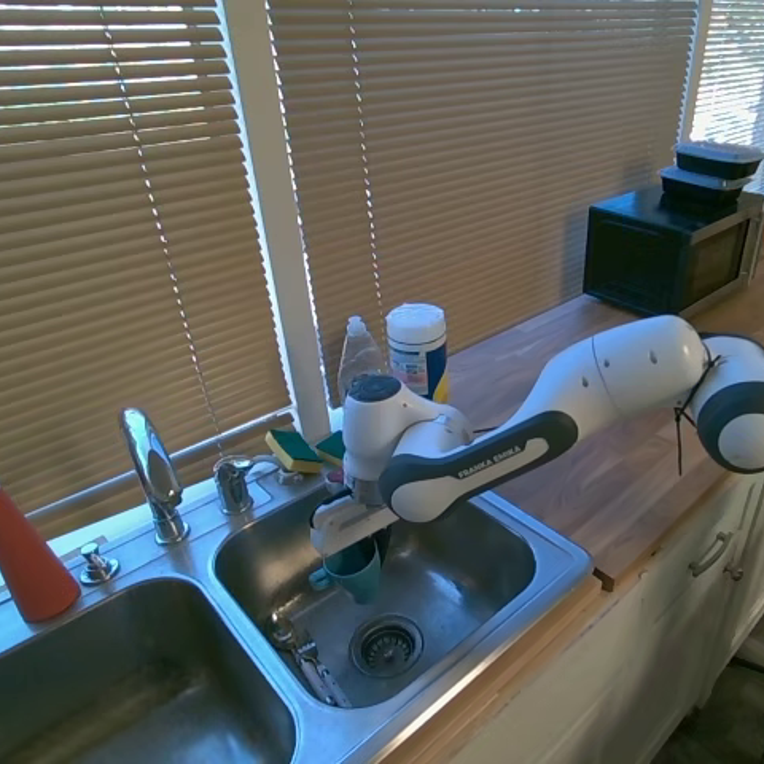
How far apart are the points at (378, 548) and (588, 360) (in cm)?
48.3
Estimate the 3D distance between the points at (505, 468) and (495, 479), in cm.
1.9
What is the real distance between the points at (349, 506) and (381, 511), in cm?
6.6
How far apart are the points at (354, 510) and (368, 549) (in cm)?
11.2
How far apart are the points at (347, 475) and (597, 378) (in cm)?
38.3
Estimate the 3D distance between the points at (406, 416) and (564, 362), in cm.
22.5
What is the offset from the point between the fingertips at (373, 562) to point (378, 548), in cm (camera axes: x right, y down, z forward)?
1.2, -3.1, -2.9
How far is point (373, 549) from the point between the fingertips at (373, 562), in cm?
4.7
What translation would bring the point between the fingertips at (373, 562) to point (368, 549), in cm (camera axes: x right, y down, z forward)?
-0.1, -3.2, -4.4
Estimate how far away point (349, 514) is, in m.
0.910
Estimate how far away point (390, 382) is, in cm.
85.0
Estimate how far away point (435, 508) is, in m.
0.775
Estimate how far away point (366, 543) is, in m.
0.981
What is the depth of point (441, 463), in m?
0.758
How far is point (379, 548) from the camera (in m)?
1.010
